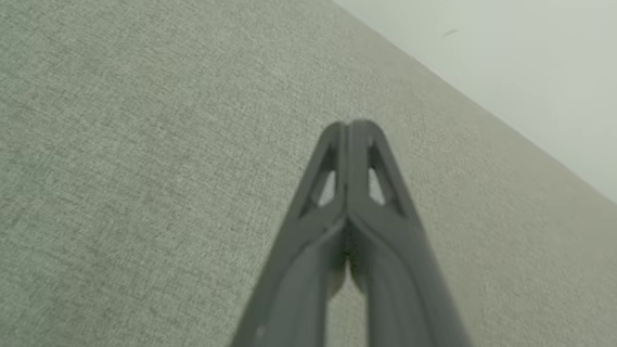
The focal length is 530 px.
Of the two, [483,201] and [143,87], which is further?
[483,201]

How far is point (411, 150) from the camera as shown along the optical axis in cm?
34.6

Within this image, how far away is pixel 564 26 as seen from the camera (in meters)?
0.615

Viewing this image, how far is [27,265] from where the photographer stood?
176 mm

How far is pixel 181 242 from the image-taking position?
210 mm

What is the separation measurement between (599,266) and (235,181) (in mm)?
330

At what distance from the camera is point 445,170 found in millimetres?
358

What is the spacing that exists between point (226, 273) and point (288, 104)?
115 mm

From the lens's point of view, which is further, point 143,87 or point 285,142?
point 285,142

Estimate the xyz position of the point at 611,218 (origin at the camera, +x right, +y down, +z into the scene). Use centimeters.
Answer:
(31.2, 4.7, 52.8)

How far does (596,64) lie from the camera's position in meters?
0.643

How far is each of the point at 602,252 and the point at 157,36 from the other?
40.1cm

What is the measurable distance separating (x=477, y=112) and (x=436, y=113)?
0.088 m

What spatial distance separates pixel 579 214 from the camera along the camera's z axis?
1.554 ft

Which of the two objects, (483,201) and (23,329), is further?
(483,201)

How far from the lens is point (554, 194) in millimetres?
462

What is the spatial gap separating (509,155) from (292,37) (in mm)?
232

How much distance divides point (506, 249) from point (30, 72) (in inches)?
11.34

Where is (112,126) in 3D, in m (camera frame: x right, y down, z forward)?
(-0.081, -0.020, 0.220)

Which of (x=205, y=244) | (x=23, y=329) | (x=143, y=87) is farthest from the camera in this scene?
(x=143, y=87)

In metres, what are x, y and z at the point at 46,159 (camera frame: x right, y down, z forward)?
(-0.096, -0.005, 0.197)

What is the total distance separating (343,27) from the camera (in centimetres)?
42.1

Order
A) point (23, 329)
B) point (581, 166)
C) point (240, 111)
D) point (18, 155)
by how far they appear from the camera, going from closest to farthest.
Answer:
1. point (23, 329)
2. point (18, 155)
3. point (240, 111)
4. point (581, 166)
